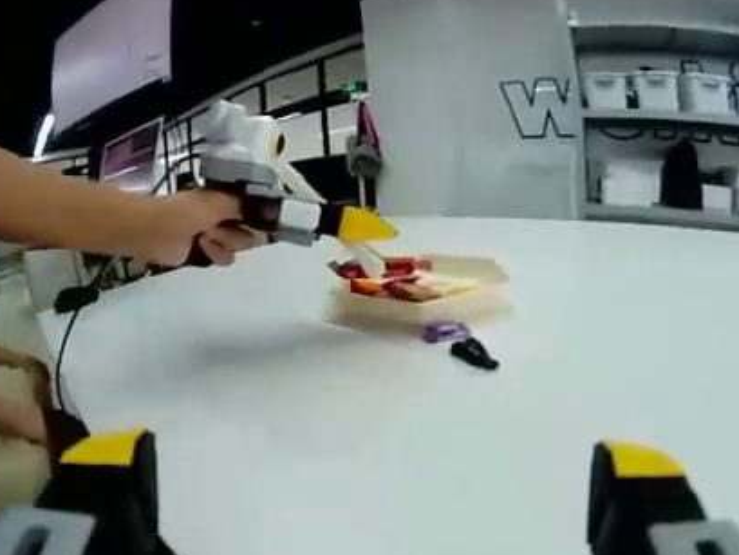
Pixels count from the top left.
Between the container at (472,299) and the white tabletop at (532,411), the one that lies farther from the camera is the container.
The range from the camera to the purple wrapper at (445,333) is 337 millimeters.
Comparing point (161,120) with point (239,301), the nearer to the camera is point (239,301).
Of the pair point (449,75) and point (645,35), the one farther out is point (449,75).
